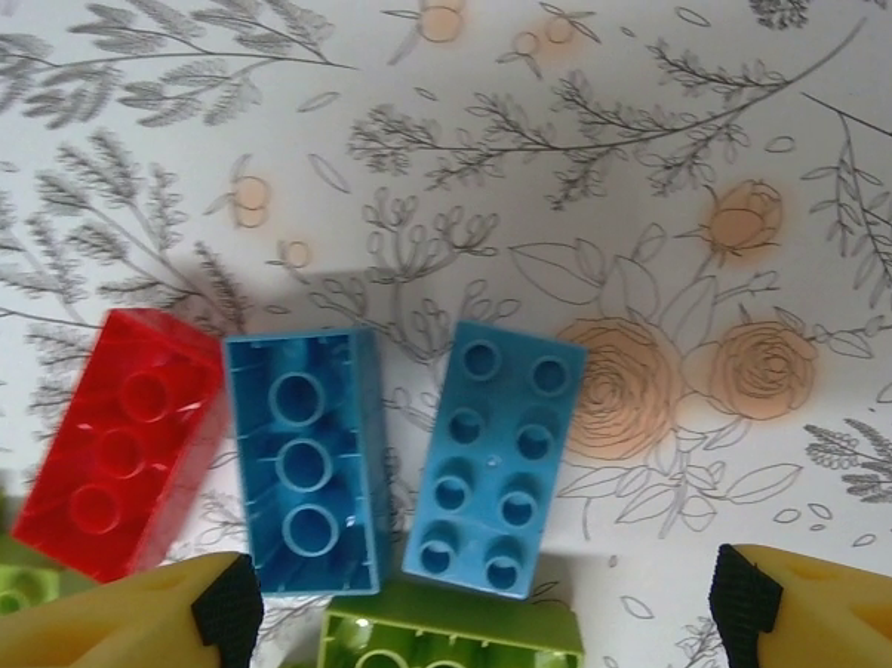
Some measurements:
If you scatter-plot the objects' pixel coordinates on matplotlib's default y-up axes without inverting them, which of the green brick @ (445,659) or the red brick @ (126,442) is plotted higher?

The green brick.

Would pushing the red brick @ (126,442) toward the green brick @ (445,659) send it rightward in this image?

Yes.

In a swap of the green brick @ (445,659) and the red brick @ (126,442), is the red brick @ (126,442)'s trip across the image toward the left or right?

Right.

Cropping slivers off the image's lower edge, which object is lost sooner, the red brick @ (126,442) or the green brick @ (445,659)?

The green brick.

